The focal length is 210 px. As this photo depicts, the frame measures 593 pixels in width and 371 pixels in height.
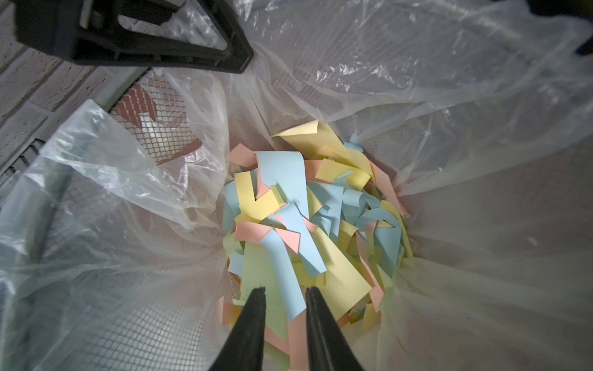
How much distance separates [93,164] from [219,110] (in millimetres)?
85

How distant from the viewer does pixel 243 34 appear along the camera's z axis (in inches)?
4.73

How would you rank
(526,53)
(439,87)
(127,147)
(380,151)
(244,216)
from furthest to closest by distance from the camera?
1. (244,216)
2. (380,151)
3. (127,147)
4. (439,87)
5. (526,53)

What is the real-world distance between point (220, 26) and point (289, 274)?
15.9 cm

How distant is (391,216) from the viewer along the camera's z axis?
0.20 meters

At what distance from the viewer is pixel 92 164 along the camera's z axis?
0.10m

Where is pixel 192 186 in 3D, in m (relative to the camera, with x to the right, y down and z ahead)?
(-0.079, 0.004, 0.175)

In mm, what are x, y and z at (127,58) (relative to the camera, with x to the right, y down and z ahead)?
(-69, -50, 90)

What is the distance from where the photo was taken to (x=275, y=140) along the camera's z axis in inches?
8.13

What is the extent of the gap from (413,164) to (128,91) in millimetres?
192

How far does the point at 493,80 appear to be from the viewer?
0.08 m

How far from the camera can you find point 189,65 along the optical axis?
11.0 cm

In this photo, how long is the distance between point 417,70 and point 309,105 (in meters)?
0.07

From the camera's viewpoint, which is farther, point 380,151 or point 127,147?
point 380,151

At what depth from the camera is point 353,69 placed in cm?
11.3

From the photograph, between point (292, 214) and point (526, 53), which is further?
point (292, 214)

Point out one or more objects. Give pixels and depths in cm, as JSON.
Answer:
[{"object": "blue note strip", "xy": [283, 273], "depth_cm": 16.6}]

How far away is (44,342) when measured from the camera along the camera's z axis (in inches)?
3.51
